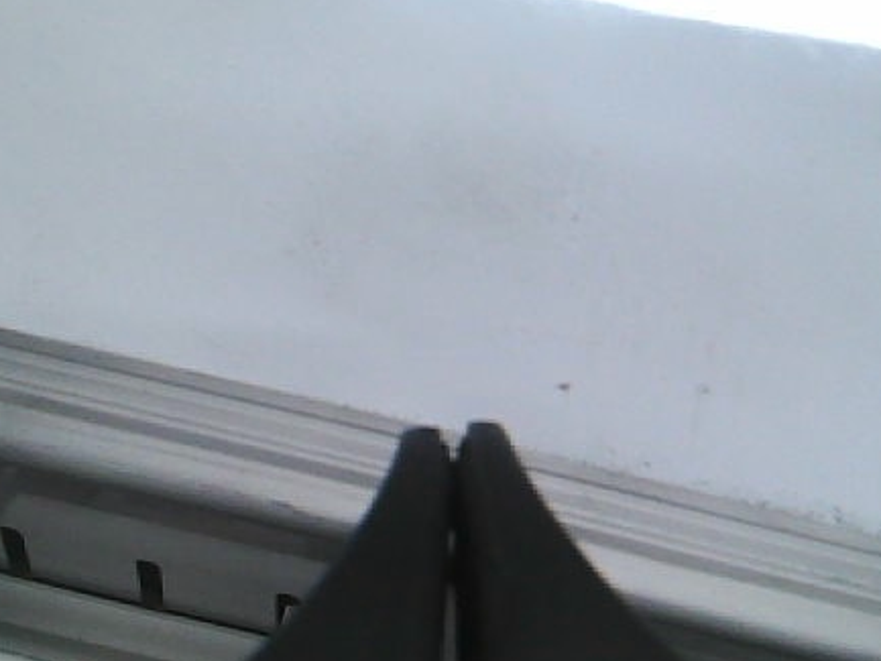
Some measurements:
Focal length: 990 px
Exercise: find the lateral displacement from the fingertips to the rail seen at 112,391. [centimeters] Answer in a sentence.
The side offset from the fingertips to the rail seen at 112,391 works out to 5.8 cm left.

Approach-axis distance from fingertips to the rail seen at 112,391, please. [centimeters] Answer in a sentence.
Only counting the approach direction, the rail seen at 112,391 is forward of the fingertip plane by 4.8 cm.

